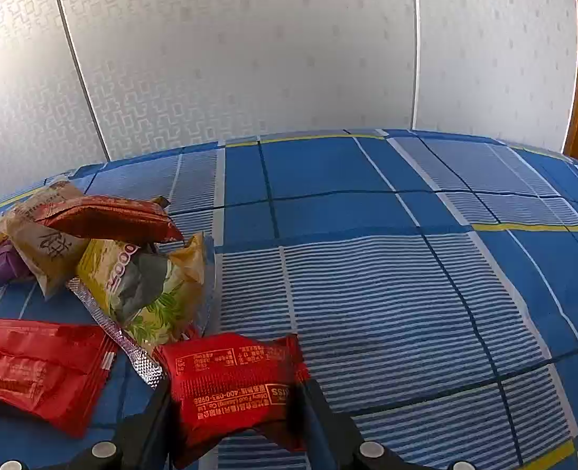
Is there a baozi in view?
no
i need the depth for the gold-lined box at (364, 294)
The camera can't see the gold-lined box from here.
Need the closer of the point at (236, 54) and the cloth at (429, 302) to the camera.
I'd say the cloth at (429, 302).
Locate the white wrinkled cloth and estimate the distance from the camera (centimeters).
The camera can't see the white wrinkled cloth from here.
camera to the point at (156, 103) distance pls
Looks like 33.3 centimeters.
